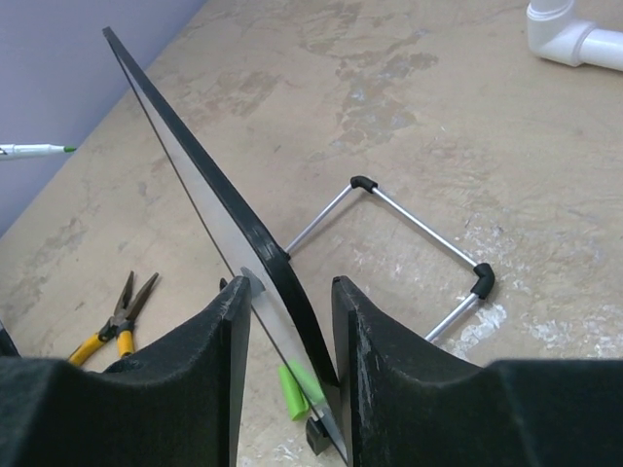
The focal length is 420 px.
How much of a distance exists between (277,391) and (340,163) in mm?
225

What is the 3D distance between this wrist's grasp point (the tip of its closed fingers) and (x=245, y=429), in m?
0.22

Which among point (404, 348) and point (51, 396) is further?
point (404, 348)

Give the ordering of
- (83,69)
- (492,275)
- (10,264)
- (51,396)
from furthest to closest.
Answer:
(83,69) → (10,264) → (492,275) → (51,396)

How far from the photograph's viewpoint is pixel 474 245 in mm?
318

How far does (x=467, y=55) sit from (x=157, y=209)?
0.40 metres

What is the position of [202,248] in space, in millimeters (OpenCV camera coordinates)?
(-118, 16, 455)

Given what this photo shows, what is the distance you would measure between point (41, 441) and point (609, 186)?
13.90 inches

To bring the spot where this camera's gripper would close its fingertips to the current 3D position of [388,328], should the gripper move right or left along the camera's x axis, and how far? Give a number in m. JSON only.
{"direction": "right", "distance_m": 0.025}

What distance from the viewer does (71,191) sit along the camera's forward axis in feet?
2.24

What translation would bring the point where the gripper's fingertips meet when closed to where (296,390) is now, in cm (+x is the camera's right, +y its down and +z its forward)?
(-0.4, 8.9, 16.4)

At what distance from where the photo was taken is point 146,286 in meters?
0.45

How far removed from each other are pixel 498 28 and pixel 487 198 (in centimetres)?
21.0

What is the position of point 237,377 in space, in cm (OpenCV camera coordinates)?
(-1.9, 3.7, 10.8)

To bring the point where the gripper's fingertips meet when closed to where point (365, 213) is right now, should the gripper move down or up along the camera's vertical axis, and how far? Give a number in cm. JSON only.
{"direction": "up", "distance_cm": 4.6}

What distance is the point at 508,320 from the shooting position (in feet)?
0.92

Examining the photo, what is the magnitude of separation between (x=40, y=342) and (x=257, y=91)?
1.388ft

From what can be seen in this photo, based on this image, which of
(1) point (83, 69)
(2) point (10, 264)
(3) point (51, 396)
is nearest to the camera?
(3) point (51, 396)

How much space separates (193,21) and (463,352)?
823mm

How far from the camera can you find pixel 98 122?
79.8cm

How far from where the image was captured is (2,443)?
0.097ft

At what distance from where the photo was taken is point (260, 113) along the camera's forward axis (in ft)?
1.79

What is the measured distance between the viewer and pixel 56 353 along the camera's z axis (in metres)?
0.47

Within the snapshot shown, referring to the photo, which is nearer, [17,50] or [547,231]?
[547,231]

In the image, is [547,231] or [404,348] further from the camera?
[547,231]

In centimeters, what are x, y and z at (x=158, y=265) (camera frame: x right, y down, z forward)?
(-17.5, 3.6, 47.4)

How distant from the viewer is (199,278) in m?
0.43
